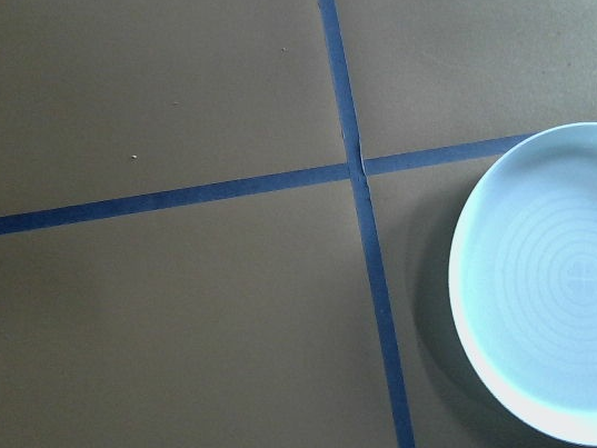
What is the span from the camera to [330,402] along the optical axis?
300 mm

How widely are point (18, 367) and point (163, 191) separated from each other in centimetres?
12.5

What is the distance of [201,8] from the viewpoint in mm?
320

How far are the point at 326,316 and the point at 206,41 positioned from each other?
0.586 ft

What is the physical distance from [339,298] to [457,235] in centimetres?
7.9

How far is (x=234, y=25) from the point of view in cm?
32.0

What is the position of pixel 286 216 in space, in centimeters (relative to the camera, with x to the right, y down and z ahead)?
(-0.7, -0.5, 31.0)

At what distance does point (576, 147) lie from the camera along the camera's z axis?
310mm

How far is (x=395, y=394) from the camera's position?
30.3 centimetres

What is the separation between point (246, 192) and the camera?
1.015 feet

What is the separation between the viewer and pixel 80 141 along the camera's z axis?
30.5cm

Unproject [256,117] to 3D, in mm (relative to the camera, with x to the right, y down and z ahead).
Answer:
(-25, -64, 315)

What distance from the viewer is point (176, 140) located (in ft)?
1.016

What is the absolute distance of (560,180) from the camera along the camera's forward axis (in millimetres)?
314

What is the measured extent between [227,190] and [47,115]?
11.2 centimetres

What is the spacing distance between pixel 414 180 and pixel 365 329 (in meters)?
0.095

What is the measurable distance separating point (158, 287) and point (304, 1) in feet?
0.636

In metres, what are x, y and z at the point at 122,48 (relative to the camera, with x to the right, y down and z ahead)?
(-0.104, -0.104, 0.313)
